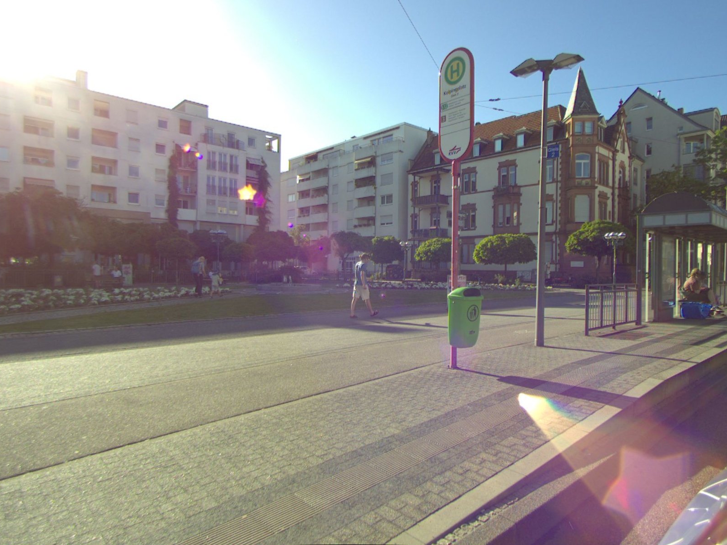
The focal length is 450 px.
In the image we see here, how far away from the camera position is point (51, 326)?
398 inches

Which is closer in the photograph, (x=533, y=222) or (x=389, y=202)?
(x=533, y=222)

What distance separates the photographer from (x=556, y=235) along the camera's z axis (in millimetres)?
44697

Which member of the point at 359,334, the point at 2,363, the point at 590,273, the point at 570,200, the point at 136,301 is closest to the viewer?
the point at 2,363

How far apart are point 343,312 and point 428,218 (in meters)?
44.0

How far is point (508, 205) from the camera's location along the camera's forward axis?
48129mm

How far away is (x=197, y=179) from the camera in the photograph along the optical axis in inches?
2038

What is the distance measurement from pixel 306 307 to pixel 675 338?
34.1ft

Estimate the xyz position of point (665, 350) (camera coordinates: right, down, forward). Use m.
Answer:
(4.35, 1.08, 6.62)

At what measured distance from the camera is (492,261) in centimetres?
4989

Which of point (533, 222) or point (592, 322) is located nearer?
point (592, 322)

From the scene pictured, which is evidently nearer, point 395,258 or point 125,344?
point 125,344

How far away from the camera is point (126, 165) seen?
47304mm

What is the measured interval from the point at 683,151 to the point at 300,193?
53.7m

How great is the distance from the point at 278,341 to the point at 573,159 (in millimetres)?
42281

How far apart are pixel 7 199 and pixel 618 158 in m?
51.7

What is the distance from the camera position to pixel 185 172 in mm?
52962

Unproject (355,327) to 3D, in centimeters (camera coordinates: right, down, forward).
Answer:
(-20, 126, 1068)

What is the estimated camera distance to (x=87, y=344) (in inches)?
326

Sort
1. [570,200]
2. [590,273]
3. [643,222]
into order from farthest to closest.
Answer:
1. [570,200]
2. [590,273]
3. [643,222]

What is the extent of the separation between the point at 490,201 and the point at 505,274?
1216 cm

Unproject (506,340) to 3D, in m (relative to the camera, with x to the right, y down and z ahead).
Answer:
(2.51, 1.15, 7.99)

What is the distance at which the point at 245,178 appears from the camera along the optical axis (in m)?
55.9
